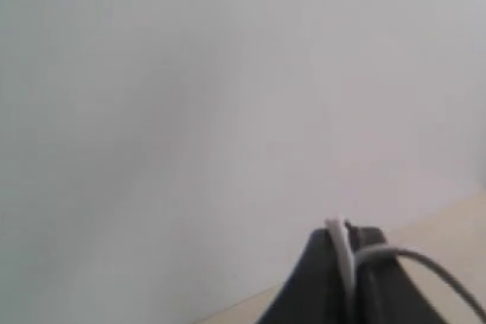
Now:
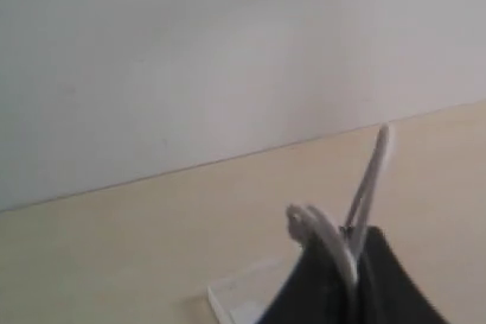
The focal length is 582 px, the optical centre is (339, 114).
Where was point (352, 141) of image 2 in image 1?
[225, 320]
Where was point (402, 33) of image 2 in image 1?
[256, 207]
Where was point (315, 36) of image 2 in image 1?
[172, 226]
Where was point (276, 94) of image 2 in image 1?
[140, 289]
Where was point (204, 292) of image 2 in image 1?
out of view
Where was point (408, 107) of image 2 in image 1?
[275, 274]
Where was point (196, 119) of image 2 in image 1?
out of view
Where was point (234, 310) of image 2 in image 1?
out of view
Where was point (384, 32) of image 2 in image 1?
[239, 210]
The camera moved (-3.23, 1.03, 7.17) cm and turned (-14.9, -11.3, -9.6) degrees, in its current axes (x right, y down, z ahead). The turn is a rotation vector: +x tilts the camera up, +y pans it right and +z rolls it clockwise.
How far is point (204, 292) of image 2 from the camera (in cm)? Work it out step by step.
Same point in image 1: out of view, so can't triangulate
Estimated depth ≈ 52.1 cm
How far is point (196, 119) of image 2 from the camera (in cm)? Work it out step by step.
Same point in image 1: out of view, so can't triangulate
Estimated depth ≈ 61.9 cm
